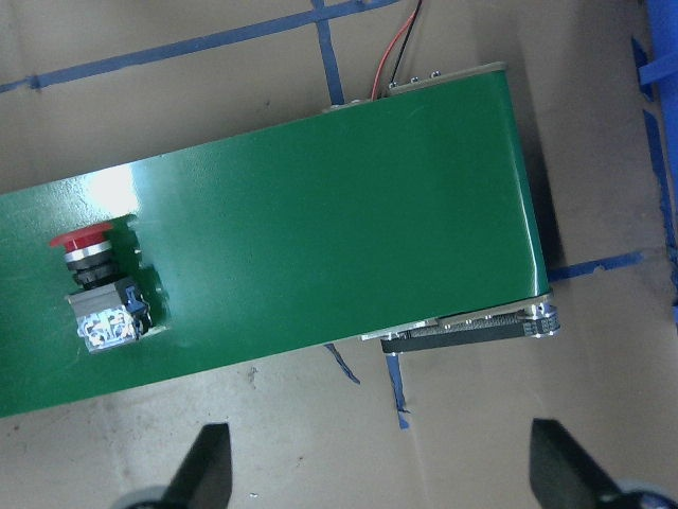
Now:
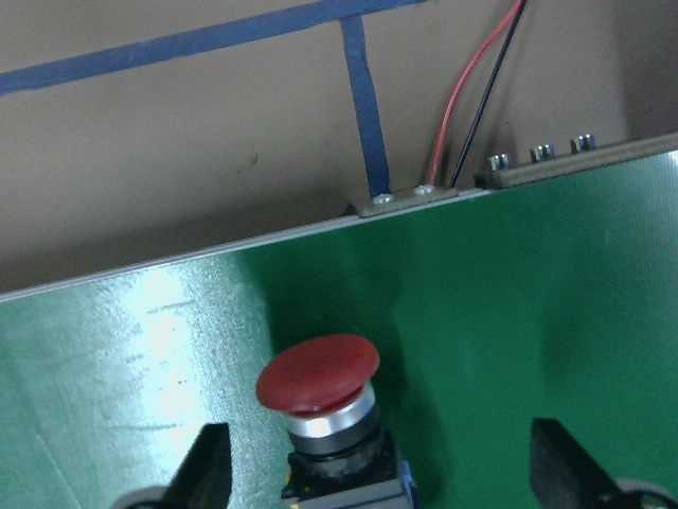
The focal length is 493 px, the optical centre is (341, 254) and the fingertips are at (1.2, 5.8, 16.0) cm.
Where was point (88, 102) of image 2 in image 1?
[171, 71]
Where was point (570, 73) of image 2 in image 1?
[448, 50]
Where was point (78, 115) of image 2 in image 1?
[165, 78]
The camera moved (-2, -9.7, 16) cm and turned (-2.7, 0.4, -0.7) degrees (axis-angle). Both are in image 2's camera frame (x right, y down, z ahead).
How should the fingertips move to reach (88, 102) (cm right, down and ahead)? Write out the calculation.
Same point in image 1: (171, 71)
Lens distortion: small
With the camera's turn undone = (171, 71) rotated by (2.7, -0.4, 0.7) degrees = (166, 41)
Shift in x = 166 - 88 = 78 px
Pixels from centre = 166 - 341 = -175 px
Depth = (focal length * move right - pixels from centre * move ahead) / shift = (493 * (-2) - (-175) * 16) / 78 = (-986 - (-2800)) / 78 = 1814 / 78 = 23.3 cm
Right of the camera = (x - centre x) * depth / focal length = (88 - 341) * 23.3 / 493 = -12.0 cm
Down from the camera = (y - centre y) * depth / focal length = (102 - 254) * 23.3 / 493 = -7.2 cm
Offset = (right, down, depth) - fingertips = (-12.0, -7.2, 23.3) - (1.2, 5.8, 16.0) = (-13.2, -13.0, 7.3) cm
Between the fingers? no
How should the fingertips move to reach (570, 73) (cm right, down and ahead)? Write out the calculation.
Same point in image 1: (448, 50)
Lens distortion: small
With the camera's turn undone = (448, 50) rotated by (2.7, -0.4, 0.7) degrees = (449, 24)
Shift in x = 449 - 570 = -121 px
Pixels from centre = 449 - 341 = 108 px
Depth = (focal length * move right - pixels from centre * move ahead) / shift = (493 * (-2) - 108 * 16) / (-121) = (-986 - 1728) / (-121) = -2714 / (-121) = 22.4 cm
Right of the camera = (x - centre x) * depth / focal length = (570 - 341) * 22.4 / 493 = 10.4 cm
Down from the camera = (y - centre y) * depth / focal length = (73 - 254) * 22.4 / 493 = -8.2 cm
Offset = (right, down, depth) - fingertips = (10.4, -8.2, 22.4) - (1.2, 5.8, 16.0) = (9.2, -14.0, 6.4) cm
Between the fingers? no
